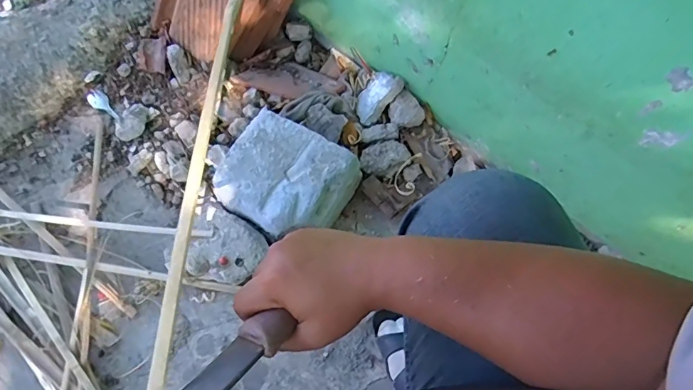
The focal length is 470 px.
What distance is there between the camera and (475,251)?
348 mm

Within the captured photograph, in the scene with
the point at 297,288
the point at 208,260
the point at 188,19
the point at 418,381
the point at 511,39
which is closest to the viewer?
the point at 297,288

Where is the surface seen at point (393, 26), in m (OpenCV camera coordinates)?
(0.086, -0.306, 0.851)

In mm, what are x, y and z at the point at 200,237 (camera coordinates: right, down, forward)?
(-255, 74, 821)

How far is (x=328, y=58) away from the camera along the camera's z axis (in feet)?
3.367

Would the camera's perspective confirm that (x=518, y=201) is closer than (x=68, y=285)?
Yes

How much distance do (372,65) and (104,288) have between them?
2.174 ft

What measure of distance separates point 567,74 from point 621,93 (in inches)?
2.87

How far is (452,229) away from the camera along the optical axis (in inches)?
16.66

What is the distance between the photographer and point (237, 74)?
0.991m

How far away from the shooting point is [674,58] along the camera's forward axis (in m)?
0.539

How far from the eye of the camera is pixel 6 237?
84.0 centimetres

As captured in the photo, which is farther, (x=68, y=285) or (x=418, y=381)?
(x=68, y=285)

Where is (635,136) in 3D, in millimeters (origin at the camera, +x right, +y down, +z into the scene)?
(392, -79, 634)

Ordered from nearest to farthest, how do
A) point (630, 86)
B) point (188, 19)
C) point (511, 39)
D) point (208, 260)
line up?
point (630, 86)
point (511, 39)
point (208, 260)
point (188, 19)

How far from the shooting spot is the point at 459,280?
0.335 m

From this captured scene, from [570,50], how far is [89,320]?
842 mm

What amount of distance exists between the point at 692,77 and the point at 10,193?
1.121 m

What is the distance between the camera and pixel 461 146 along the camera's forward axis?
3.041ft

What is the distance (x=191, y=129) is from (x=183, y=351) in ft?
1.420

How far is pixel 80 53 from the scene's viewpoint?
1.008 m

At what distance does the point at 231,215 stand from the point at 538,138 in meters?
0.538
